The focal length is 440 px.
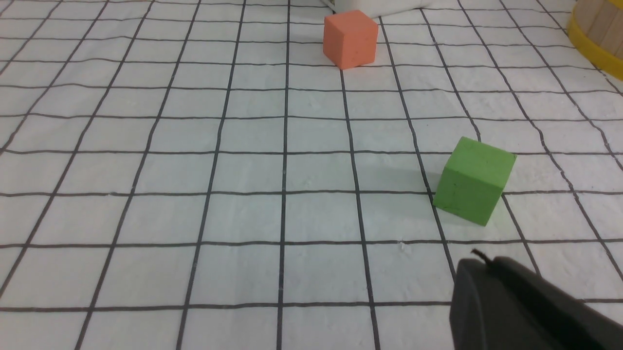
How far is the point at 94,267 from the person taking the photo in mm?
248

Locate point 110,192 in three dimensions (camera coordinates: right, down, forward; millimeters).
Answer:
(-133, 8, 288)

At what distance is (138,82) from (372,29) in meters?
0.21

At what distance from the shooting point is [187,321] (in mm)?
228

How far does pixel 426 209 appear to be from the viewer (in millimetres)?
289

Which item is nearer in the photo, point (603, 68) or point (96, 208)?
point (96, 208)

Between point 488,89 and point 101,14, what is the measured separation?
0.39 meters

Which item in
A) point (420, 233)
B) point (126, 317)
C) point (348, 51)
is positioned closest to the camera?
point (126, 317)

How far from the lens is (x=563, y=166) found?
0.33 meters

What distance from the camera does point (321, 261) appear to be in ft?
0.84

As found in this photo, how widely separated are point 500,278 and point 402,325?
139 mm

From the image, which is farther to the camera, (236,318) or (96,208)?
(96,208)

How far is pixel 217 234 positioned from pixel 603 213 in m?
0.25

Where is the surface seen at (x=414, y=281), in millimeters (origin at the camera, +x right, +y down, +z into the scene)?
(56, 57, 250)

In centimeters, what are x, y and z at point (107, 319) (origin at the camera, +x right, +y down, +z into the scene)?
(-10.6, 7.2, 22.7)

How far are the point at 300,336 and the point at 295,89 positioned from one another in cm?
22.0

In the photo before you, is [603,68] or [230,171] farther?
[603,68]

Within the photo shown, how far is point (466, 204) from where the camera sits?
27.3 centimetres

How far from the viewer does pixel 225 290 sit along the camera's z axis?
0.791 feet

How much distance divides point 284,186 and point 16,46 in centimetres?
31.2

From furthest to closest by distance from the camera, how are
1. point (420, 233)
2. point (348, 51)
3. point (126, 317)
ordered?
point (348, 51)
point (420, 233)
point (126, 317)

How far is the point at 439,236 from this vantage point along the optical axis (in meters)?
0.27

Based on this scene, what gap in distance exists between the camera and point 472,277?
4.07 inches
